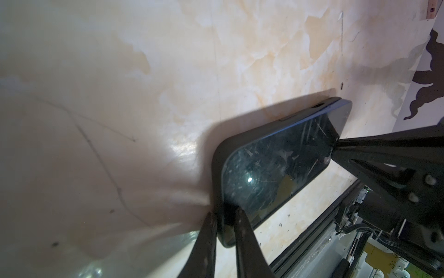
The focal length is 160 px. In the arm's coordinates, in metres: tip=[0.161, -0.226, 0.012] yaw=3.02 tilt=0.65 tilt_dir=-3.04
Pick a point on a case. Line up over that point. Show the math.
Case: at (216, 166)
Where the gripper would land: (223, 222)
Offset right in the picture ≈ -0.004 m
Offset up in the picture ≈ 0.038 m
Picture right, in the arm's axes = (cos(yaw), sin(yaw)) = (cos(3.02), sin(3.02)) = (-0.993, 0.121)
Picture up, in the arm's axes = (-sin(yaw), cos(yaw)) = (-0.121, -0.993)
Move = offset right · picture right + offset up · picture up = -0.004 · (-0.993, 0.121) + 0.038 · (-0.121, -0.993) = (-0.001, -0.038) m
New position = tip + move = (0.161, -0.226) + (-0.001, -0.038) = (0.160, -0.264) m
Length of the move = √((-0.001)² + (-0.038)²) = 0.038 m
Already lined up (within 0.02 m)? 0.038 ≥ 0.02, so no
